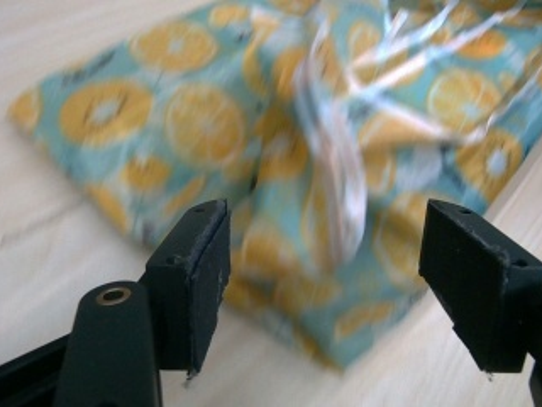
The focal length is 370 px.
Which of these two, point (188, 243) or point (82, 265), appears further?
point (82, 265)

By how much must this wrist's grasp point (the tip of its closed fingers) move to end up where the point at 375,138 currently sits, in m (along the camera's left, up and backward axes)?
(-0.030, 0.037, -0.052)

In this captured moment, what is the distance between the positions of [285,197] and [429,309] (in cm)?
11.6

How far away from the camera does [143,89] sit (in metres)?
0.21

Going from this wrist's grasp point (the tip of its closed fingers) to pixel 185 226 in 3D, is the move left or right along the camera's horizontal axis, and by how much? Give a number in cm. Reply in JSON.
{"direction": "left", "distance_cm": 3.7}

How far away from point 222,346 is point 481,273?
0.14 metres

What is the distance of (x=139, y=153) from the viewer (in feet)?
0.66

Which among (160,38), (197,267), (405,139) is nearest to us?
(197,267)

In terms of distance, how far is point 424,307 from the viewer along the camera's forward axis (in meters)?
0.21

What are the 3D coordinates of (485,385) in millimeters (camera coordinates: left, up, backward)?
(-117, -99, -191)

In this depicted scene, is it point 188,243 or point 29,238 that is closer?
point 188,243

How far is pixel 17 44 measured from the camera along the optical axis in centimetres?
23.9

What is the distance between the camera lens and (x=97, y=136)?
0.631ft

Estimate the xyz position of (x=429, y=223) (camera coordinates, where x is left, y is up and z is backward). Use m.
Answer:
(-0.043, -0.005, -0.097)

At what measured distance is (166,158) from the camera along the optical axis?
0.21m

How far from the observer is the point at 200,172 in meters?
0.21

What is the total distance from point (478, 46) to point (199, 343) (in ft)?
0.77

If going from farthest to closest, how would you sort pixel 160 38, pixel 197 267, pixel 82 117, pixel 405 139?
1. pixel 160 38
2. pixel 82 117
3. pixel 405 139
4. pixel 197 267

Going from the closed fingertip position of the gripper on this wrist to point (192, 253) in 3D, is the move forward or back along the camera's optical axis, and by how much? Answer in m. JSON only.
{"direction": "back", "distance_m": 0.039}

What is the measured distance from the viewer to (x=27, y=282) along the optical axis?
0.18 metres

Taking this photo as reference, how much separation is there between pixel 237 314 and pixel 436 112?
14.4 centimetres

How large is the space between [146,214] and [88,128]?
54mm

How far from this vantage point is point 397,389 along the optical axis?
18.5 centimetres

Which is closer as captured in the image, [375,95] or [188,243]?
[188,243]

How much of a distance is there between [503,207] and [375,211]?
0.14m

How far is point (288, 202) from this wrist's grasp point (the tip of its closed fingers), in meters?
0.05

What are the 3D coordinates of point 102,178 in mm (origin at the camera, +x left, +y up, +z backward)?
(83, 12, -187)
